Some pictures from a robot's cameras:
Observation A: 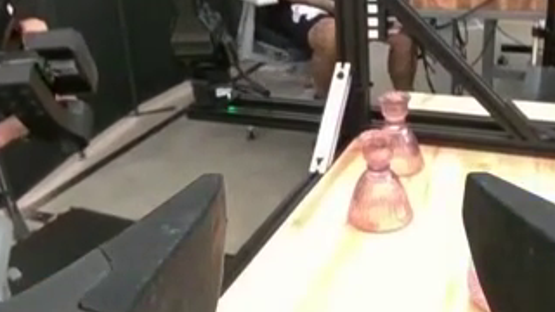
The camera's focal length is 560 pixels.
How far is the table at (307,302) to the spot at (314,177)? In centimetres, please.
22
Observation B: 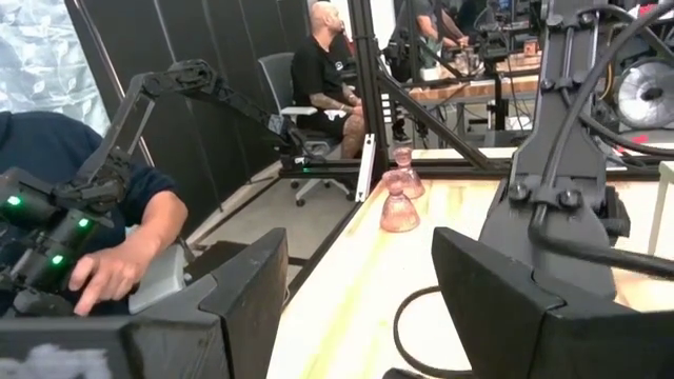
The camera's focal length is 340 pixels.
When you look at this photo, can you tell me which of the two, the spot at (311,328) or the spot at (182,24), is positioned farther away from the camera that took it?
spot at (182,24)
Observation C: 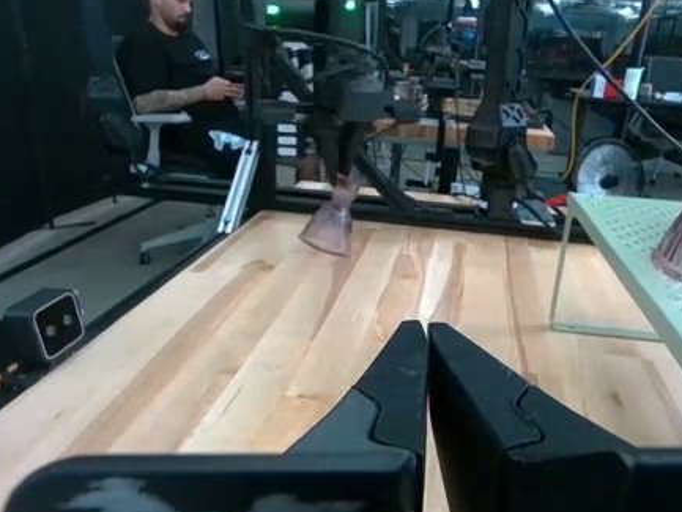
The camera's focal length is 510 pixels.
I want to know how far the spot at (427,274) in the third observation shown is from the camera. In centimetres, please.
59
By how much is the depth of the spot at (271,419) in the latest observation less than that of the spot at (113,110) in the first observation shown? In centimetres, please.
271
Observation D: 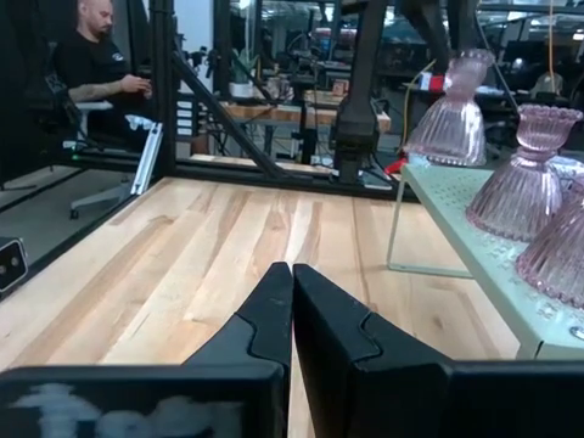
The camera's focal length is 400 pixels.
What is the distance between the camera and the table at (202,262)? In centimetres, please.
48
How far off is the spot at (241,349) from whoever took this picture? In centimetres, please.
6
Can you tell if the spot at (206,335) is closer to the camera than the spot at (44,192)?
yes
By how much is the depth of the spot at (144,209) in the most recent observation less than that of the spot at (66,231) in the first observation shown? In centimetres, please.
157
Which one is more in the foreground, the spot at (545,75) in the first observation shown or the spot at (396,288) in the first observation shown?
spot at (396,288) in the first observation shown
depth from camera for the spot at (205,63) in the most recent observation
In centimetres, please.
216
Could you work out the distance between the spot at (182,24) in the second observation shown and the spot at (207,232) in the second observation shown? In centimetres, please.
149
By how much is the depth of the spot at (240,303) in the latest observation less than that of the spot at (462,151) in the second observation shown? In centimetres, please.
26
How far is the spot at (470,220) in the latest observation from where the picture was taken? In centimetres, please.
32
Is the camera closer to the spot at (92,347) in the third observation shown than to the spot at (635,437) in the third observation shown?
no
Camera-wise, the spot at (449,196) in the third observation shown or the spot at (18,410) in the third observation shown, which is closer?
spot at (18,410) in the third observation shown
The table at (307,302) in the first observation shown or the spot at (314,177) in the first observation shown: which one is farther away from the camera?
spot at (314,177) in the first observation shown
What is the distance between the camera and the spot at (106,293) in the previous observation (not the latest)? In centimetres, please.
237
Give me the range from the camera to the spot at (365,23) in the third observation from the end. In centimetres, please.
64
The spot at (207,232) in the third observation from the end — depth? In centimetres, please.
258
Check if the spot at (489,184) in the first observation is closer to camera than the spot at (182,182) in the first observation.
yes
